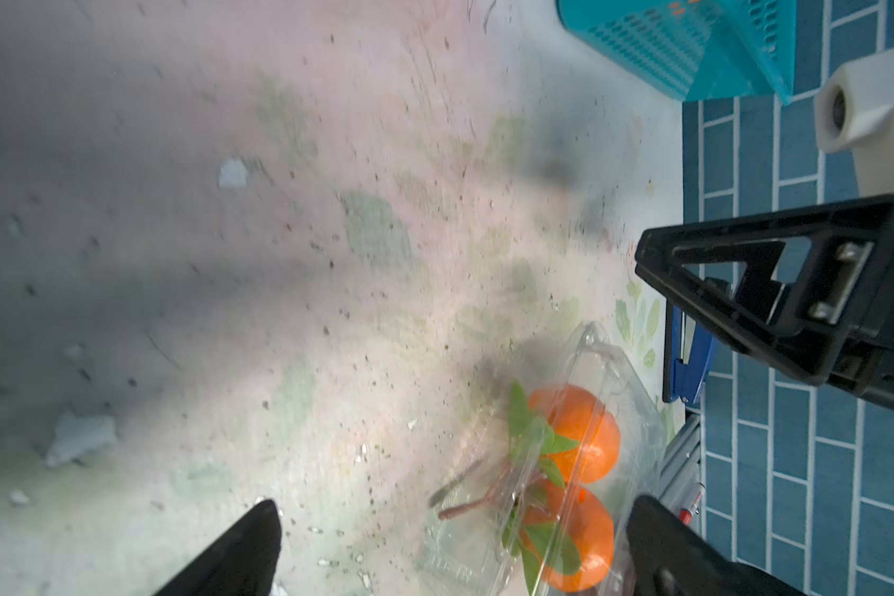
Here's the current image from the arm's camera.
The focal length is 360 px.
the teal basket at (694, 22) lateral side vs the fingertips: Right
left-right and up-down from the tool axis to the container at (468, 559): 0.8 cm right / 15.5 cm down
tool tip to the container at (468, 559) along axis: 7.1 cm
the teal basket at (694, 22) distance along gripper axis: 24.9 cm
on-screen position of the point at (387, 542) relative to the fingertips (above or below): Below
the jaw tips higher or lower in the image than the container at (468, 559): Higher
